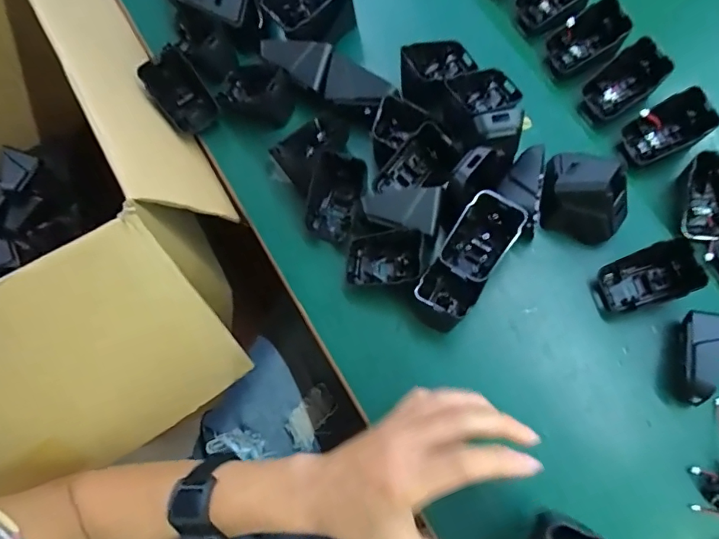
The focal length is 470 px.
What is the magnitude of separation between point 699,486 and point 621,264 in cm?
17.6

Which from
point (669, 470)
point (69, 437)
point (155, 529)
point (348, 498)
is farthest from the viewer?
point (69, 437)

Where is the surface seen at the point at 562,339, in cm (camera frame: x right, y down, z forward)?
(16.7, 5.8, 36.7)

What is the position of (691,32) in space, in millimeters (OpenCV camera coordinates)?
(508, -357, 715)

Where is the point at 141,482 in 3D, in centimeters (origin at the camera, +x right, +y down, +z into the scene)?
(-17.0, 16.9, 37.2)

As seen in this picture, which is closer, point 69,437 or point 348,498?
point 348,498

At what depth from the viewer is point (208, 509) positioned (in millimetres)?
330

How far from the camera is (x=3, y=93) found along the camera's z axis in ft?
2.042

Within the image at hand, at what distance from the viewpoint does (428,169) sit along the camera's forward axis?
1.318ft

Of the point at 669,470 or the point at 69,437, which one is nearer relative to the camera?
the point at 669,470

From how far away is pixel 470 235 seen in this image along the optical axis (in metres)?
0.378

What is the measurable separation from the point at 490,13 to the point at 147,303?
0.433 meters

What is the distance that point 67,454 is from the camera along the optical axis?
16.27 inches

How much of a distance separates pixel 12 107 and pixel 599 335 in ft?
2.351

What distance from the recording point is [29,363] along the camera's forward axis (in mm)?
393

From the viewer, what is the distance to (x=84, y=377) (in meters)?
0.413

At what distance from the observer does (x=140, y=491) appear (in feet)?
1.202

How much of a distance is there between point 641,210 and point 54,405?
532 millimetres

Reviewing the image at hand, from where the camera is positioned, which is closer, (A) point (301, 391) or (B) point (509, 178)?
(B) point (509, 178)

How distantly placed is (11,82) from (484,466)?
2.217 feet

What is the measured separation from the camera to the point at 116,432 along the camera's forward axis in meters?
0.428

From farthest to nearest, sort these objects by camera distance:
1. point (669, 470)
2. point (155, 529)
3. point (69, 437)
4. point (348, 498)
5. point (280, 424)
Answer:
point (280, 424) > point (69, 437) > point (155, 529) > point (669, 470) > point (348, 498)

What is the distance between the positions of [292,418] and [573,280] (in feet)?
1.008
